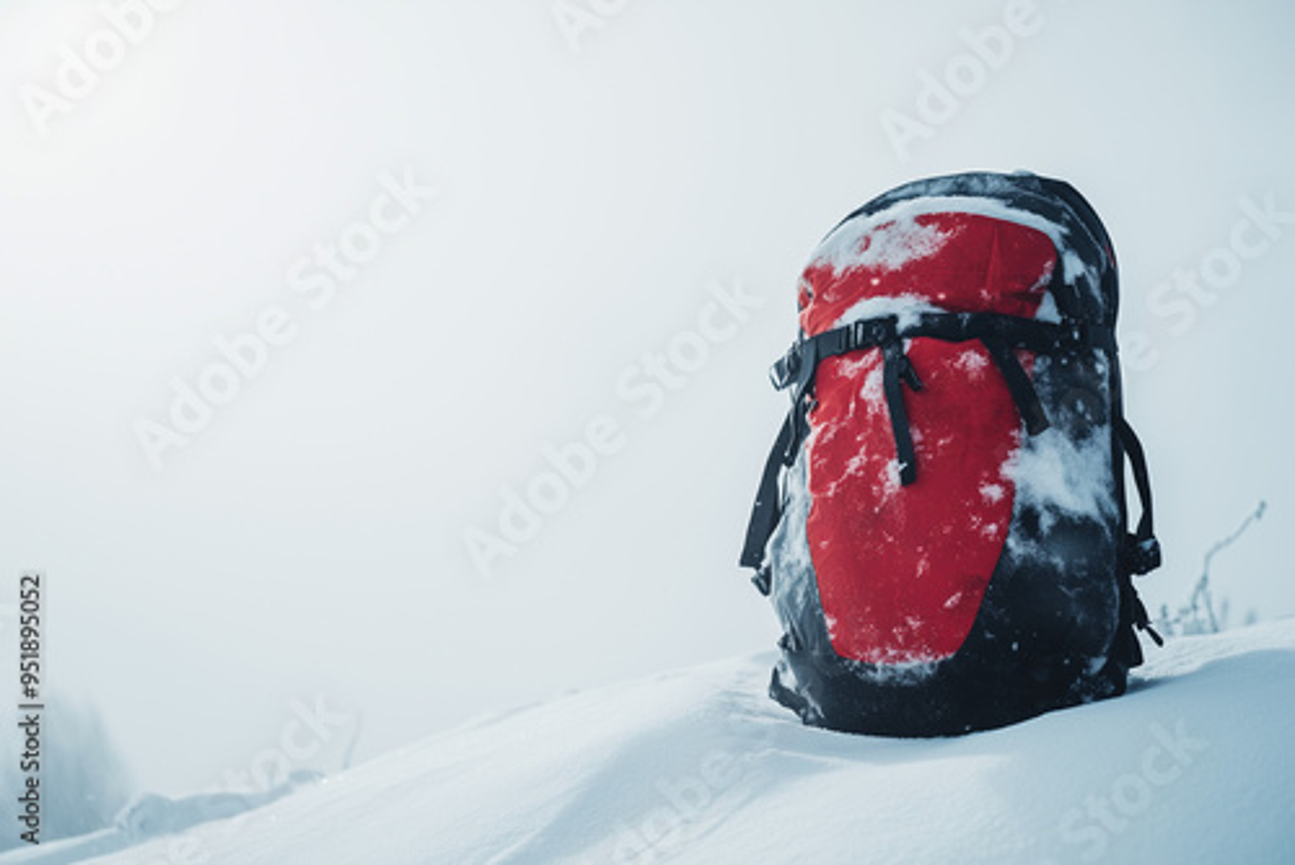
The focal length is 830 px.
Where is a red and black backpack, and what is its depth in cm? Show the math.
Location: (954, 464)
Endpoints: (933, 734), (980, 174)
Size in the image = √((980 − 933)² + (734 − 174)²) = 562 px
True size ≈ 51.7 cm
Depth = focal length × true size / size in the image = 830 × 51.7 / 562 = 76.4 cm
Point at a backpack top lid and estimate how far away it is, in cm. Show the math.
Location: (949, 221)
Endpoints: (811, 260), (1109, 242)
Size in the image = √((1109 − 811)² + (260 − 242)²) = 299 px
True size ≈ 29.5 cm
Depth = focal length × true size / size in the image = 830 × 29.5 / 299 = 81.9 cm
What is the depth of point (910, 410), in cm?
77.0
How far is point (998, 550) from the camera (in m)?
0.714
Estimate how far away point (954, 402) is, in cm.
75.8
